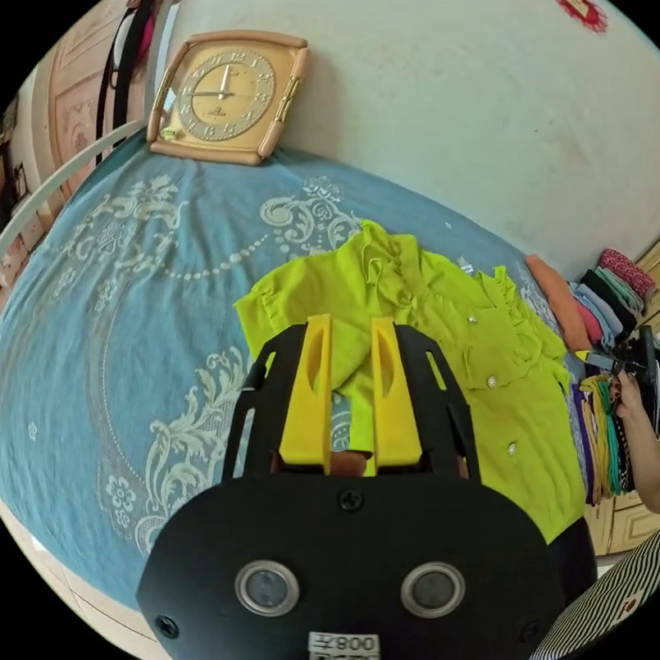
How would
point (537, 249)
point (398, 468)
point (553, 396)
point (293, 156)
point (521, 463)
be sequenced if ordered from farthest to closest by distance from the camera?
1. point (537, 249)
2. point (293, 156)
3. point (553, 396)
4. point (521, 463)
5. point (398, 468)

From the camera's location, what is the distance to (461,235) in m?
0.661

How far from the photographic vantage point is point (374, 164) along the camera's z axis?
0.672 meters

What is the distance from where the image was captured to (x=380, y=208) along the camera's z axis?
58.4 centimetres

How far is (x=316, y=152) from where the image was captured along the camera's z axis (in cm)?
65.2

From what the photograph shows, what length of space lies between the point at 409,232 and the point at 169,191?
62.3 cm

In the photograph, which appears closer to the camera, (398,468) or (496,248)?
(398,468)

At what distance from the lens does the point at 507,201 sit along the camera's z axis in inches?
26.55

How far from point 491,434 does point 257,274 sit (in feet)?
1.691

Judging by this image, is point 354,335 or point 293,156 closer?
point 354,335

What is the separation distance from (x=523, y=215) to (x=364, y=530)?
3.909 ft

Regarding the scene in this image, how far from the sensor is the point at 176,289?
323mm

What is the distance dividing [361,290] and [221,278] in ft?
0.777

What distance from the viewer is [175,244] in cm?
35.8

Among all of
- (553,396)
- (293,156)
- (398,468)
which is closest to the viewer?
(398,468)

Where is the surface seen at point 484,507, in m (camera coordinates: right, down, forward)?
(0.038, 0.046, 0.040)

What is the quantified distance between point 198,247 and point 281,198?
0.777ft

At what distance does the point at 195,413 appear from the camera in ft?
0.840

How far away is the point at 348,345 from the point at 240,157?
1.978ft

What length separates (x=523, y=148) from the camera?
18.88 inches

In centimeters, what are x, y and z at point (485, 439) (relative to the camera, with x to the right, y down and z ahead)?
(28.0, 20.2, 33.4)

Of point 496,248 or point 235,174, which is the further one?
point 496,248

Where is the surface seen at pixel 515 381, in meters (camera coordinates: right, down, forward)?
(0.419, 0.121, 0.413)
